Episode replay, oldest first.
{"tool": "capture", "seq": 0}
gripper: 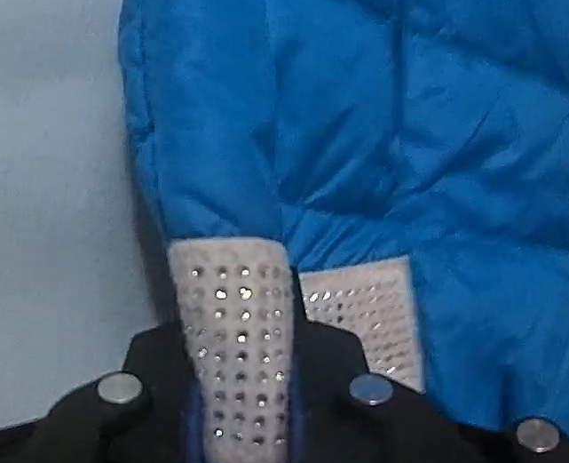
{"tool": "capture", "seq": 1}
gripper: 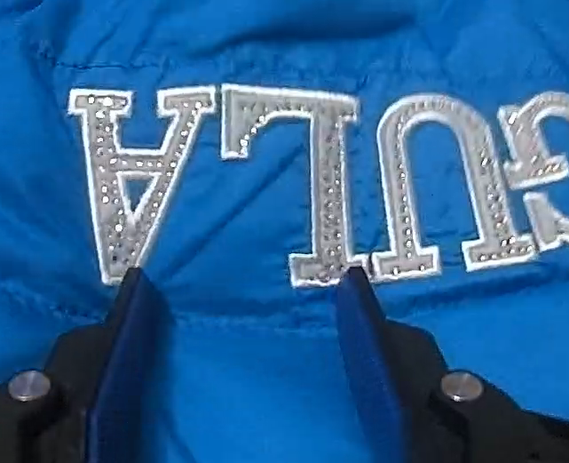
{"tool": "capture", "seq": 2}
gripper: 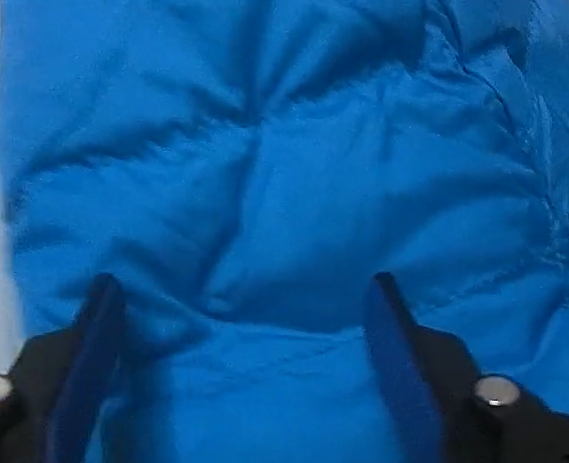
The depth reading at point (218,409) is 4.2 inches.
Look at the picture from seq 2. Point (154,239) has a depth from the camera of 4.4 inches.
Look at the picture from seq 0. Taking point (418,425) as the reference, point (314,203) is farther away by 2.3 inches.
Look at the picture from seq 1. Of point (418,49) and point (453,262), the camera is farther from point (418,49).
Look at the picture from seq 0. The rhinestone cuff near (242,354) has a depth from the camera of 3.5 inches.
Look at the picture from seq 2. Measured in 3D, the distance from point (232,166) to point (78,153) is 1.4 inches.
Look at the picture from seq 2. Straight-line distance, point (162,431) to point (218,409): 0.5 inches.
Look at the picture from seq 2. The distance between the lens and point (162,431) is 4.1 inches.
